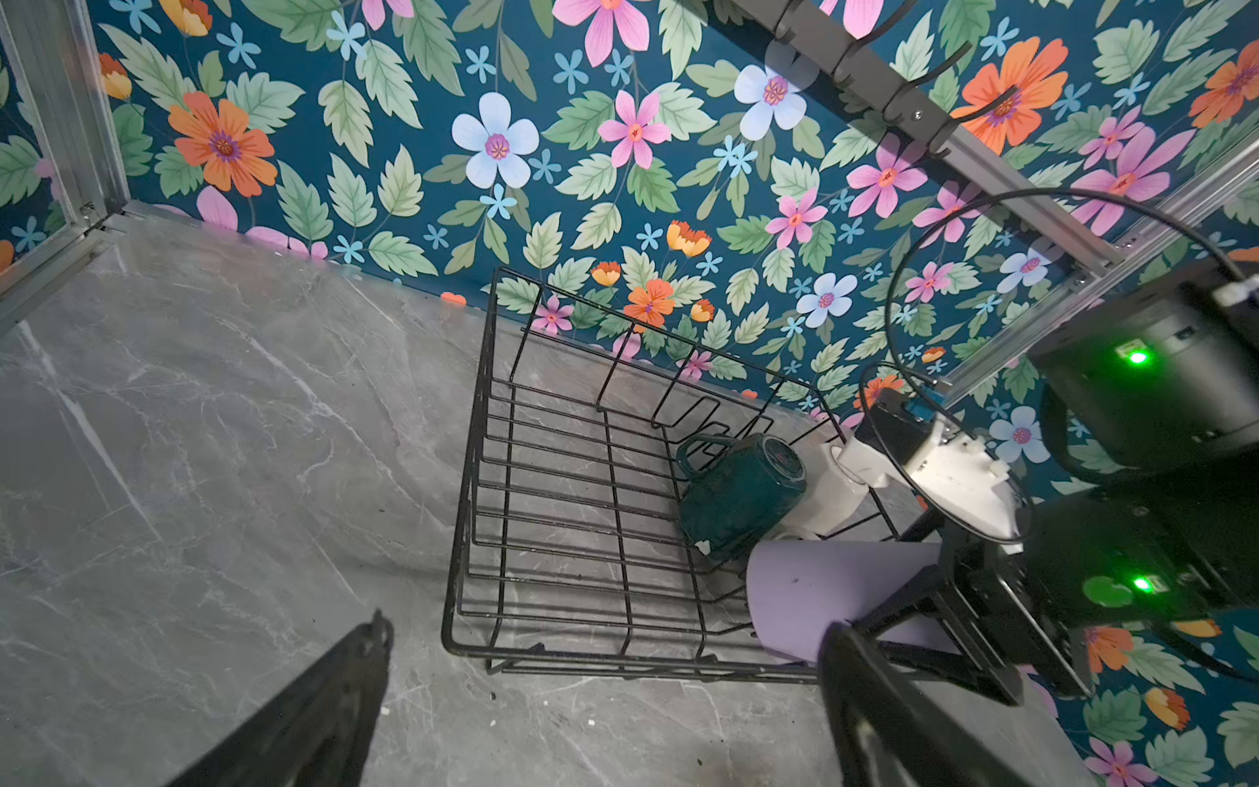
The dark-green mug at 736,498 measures 4.6 inches across.
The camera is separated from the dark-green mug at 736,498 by 15.8 inches.
